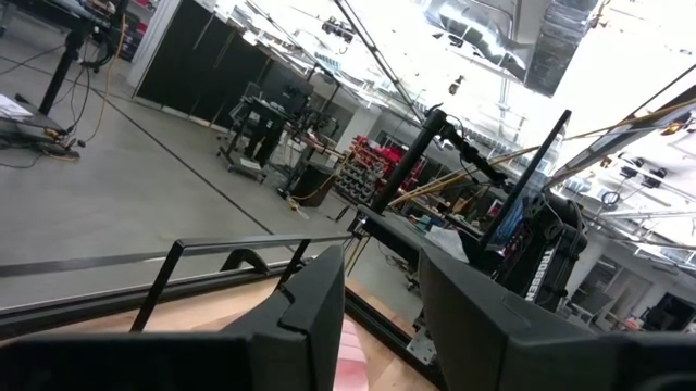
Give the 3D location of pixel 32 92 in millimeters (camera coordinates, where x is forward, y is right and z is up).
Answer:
(3020, -2766, 919)

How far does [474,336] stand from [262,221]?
350.9 centimetres

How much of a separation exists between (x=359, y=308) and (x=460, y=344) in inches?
27.65

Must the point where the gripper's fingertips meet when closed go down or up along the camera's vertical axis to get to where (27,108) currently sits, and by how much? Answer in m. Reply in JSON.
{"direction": "up", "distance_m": 0.701}

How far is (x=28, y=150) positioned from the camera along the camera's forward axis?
2.354m

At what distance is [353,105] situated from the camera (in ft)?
17.163

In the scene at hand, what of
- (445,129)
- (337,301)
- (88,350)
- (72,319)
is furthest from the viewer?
(445,129)

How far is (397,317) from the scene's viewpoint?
0.806 meters

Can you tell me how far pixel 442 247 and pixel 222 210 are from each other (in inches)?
95.32

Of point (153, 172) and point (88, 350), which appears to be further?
point (153, 172)

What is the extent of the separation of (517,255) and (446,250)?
576 millimetres

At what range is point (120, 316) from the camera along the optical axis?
15.99 inches

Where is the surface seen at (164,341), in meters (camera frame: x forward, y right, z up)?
(0.034, -0.018, -0.014)

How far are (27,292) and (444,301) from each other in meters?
1.886

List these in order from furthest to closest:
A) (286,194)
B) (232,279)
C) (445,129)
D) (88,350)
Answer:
(286,194) > (445,129) > (232,279) > (88,350)

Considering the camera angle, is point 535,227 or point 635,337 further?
point 535,227

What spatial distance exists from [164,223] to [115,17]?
4.960 feet

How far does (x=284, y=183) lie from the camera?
4.832 metres

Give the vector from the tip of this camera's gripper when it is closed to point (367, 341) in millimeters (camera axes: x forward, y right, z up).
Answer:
(550, 20, -250)

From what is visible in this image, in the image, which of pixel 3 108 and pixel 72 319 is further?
pixel 3 108

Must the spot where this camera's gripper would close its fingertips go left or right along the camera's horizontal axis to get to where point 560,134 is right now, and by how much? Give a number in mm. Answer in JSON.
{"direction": "right", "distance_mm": 541}

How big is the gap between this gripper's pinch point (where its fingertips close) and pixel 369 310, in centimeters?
69.3

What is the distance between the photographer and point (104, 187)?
8.067 feet

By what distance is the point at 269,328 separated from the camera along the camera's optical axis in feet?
0.189

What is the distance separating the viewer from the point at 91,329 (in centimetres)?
36.9

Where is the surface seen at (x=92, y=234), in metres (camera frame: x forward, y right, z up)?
(1.930, -1.430, -0.196)

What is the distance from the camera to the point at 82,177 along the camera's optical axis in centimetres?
239.8
